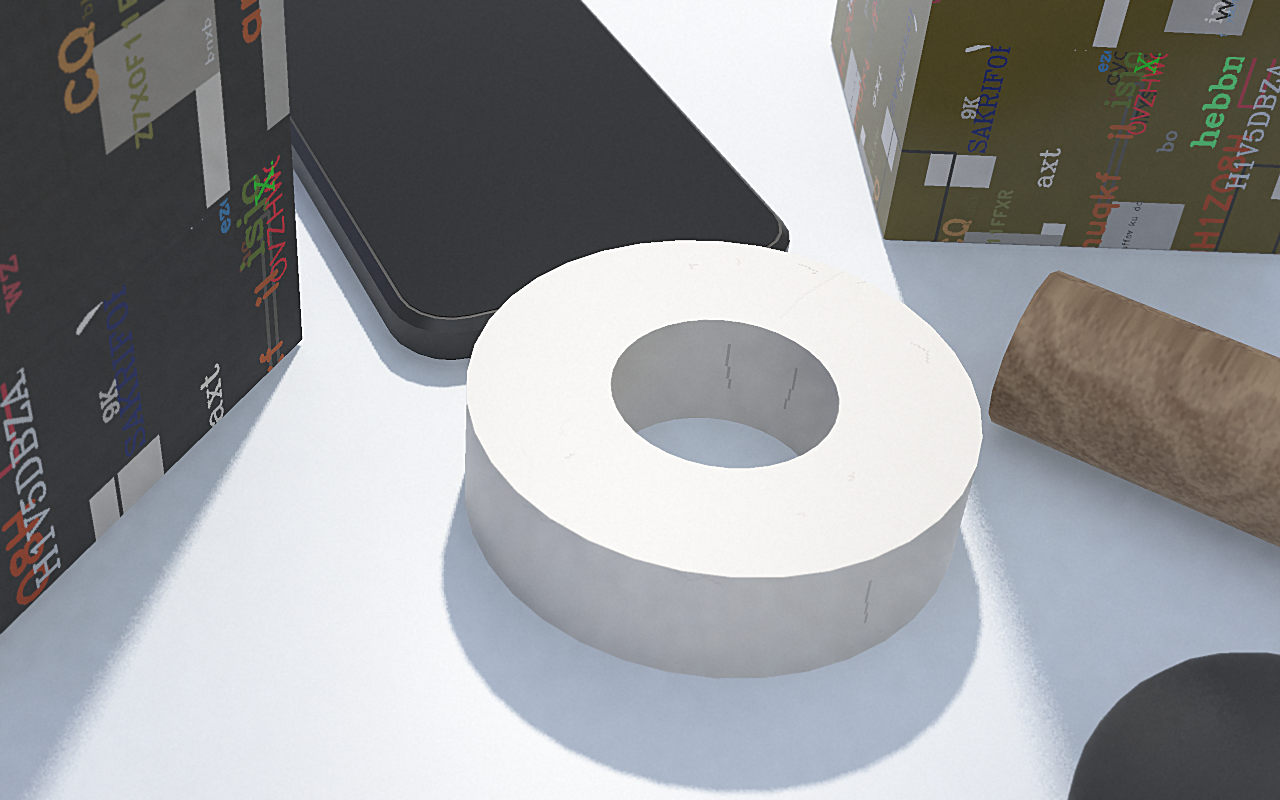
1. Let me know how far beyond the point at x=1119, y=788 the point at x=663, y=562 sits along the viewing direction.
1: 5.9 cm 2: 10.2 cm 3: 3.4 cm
3
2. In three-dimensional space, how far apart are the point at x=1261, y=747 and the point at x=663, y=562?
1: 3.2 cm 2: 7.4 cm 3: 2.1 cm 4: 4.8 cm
2
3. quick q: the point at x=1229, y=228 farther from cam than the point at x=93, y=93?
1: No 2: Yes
2
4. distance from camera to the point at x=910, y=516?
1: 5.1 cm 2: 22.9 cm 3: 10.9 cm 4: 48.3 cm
2
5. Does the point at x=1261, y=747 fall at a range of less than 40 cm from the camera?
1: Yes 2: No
1
